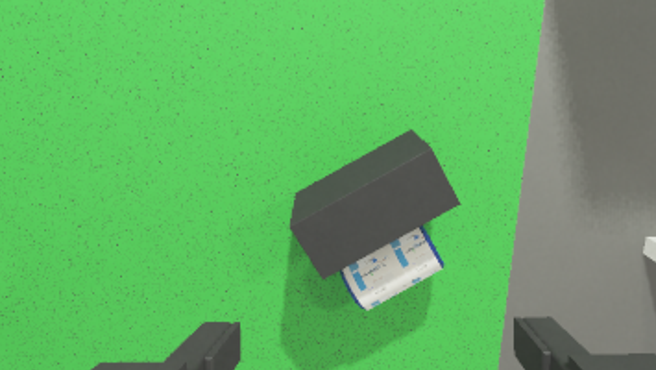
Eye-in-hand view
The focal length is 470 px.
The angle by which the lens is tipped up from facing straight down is 17°.
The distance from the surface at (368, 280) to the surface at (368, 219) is 9.7 centimetres.
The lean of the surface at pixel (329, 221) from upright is 90°.
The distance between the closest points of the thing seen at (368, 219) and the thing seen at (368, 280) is 1.7 centimetres.
